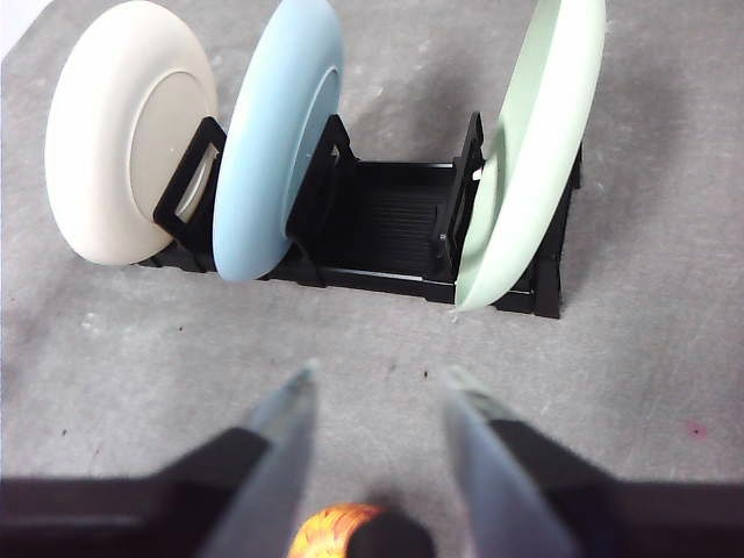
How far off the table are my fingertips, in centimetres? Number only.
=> 21.3
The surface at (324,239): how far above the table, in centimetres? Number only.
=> 2.3
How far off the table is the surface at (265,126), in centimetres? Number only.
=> 16.6
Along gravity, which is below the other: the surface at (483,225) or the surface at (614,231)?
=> surface at (614,231)
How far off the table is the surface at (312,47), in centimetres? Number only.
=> 16.4
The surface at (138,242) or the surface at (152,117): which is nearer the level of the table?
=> surface at (138,242)
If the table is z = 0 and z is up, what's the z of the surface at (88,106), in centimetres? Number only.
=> 17.6
